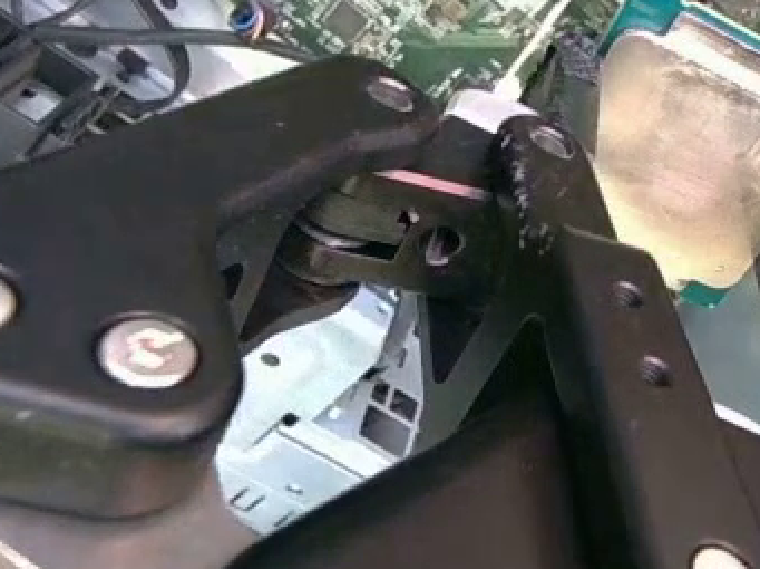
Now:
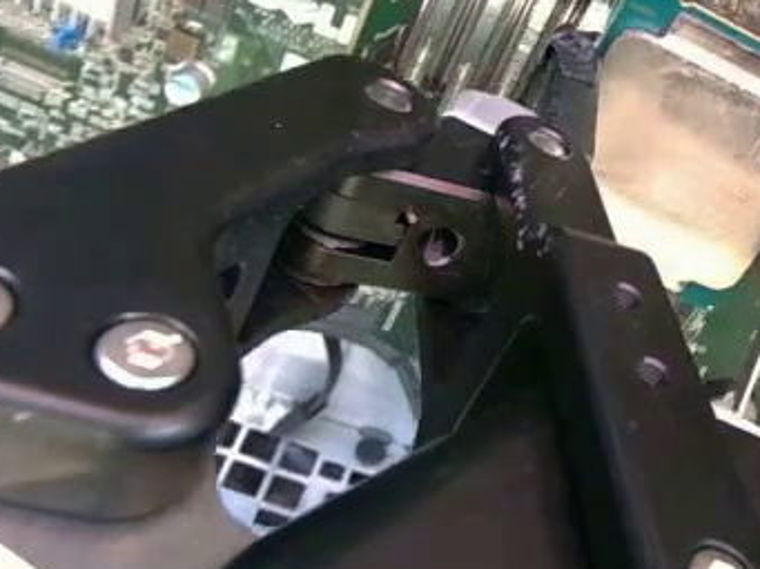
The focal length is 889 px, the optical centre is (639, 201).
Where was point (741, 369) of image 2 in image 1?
hidden
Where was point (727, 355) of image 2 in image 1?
hidden
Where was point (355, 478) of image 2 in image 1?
hidden
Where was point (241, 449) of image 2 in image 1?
hidden
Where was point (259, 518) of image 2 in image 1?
hidden
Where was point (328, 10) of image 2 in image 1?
out of view
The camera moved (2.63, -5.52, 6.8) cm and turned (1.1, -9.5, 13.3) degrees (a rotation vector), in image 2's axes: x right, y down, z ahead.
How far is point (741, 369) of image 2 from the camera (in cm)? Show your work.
Same point in image 1: hidden, so can't triangulate
Estimated depth ≈ 26.4 cm
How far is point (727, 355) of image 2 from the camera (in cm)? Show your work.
Same point in image 1: hidden, so can't triangulate
Estimated depth ≈ 26.1 cm
